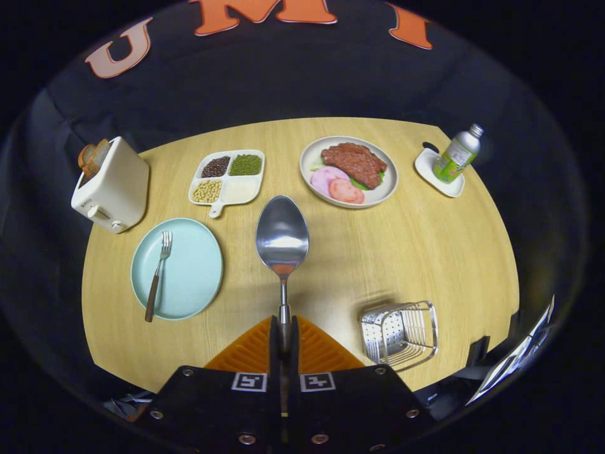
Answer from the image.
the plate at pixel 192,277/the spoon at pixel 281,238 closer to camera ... The spoon.
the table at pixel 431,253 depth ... 33.8 cm.
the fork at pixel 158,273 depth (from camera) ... 30.1 cm.
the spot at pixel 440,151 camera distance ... 48.1 cm.
